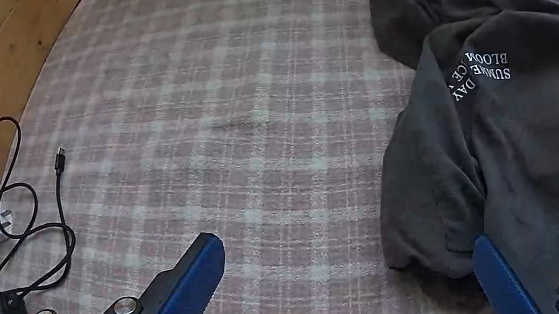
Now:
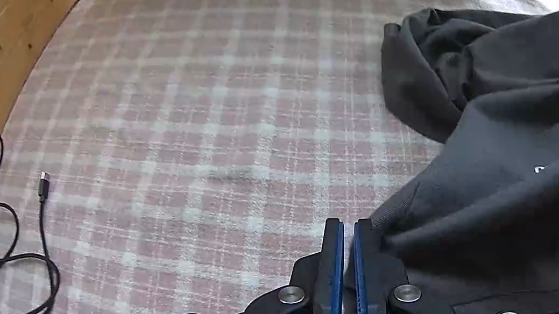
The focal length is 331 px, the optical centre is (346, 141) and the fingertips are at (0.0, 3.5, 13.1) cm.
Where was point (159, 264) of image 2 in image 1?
[167, 213]
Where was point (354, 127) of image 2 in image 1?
[349, 68]
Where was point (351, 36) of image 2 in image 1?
out of view
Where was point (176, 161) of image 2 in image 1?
[181, 117]
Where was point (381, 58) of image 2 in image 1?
[370, 5]
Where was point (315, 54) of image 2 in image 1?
[309, 9]
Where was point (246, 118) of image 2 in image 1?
[245, 71]
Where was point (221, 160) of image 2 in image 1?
[223, 110]
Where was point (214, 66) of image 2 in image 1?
[214, 31]
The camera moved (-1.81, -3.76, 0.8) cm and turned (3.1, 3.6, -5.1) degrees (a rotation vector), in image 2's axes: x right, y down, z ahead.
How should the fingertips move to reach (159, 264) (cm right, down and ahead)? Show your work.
Same point in image 1: (167, 213)
Lens distortion: too large to triangulate
Depth ≈ 20.6 cm
Right of the camera ≈ -14.0 cm
Down from the camera ≈ 9.2 cm
From the fingertips = (right, down, depth) − fingertips = (-14.0, 9.2, 20.6) − (0.0, 3.5, 13.1) = (-14.0, 5.7, 7.5) cm
If I closed now, would that point be between the fingertips? no
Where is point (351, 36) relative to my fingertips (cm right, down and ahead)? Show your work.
Same point in image 1: out of view, so can't triangulate
Depth ≈ 34.2 cm
Right of the camera ≈ 0.5 cm
Down from the camera ≈ -11.2 cm
From the fingertips = (right, down, depth) − fingertips = (0.5, -11.2, 34.2) − (0.0, 3.5, 13.1) = (0.5, -14.7, 21.1) cm
If I closed now, would that point be between the fingertips? no
